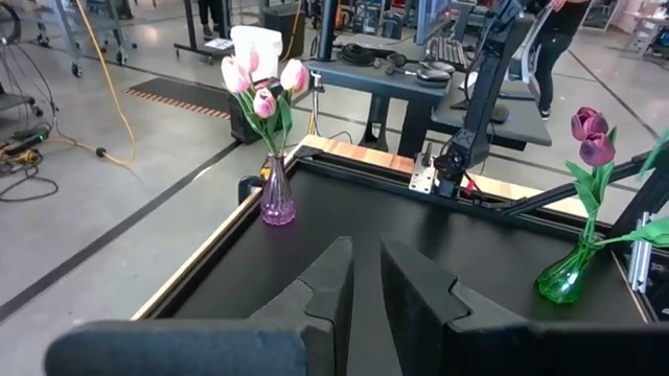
I'd like the distance from the camera to the green vase at pixel (x=564, y=277). Roughly 0.55 m.
How much farther into the scene does pixel (x=97, y=140) lie than the purple vase at pixel (x=277, y=201)? Pixel (x=97, y=140) is 1.81 m farther back.
farther from camera: pixel (x=629, y=124) than pixel (x=553, y=182)? True or false? True.
Do you think pixel (x=215, y=17) or pixel (x=30, y=281) is closer to the camera? That would be pixel (x=30, y=281).
Please estimate how far the purple vase at pixel (x=277, y=201) lies from pixel (x=215, y=17). Around 4.60 m, point to point.
which of pixel (x=381, y=67) and pixel (x=19, y=173) does the camera see from farther away Pixel (x=19, y=173) lies farther out.
Work out how far pixel (x=19, y=173) is from the green vase at pixel (x=564, y=277). Roughly 2.78 m in a straight line.
